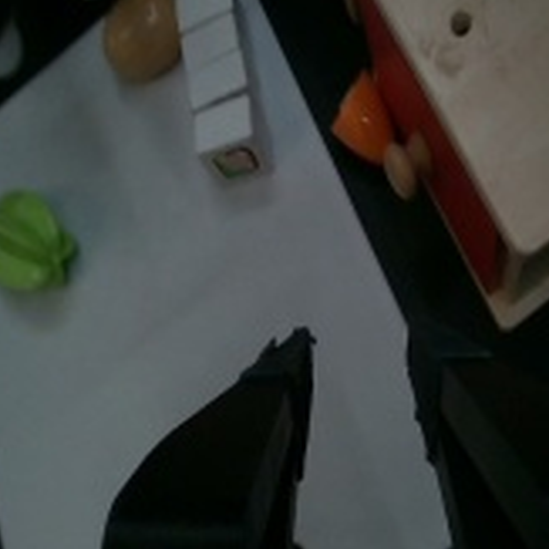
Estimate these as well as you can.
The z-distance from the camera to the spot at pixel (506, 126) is 7.8 inches.
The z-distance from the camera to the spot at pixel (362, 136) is 12.3 inches.
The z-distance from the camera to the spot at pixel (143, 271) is 14.2 inches.
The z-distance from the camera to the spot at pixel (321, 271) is 12.8 inches.
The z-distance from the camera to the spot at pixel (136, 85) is 15.6 inches.
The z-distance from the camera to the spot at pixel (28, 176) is 16.1 inches.
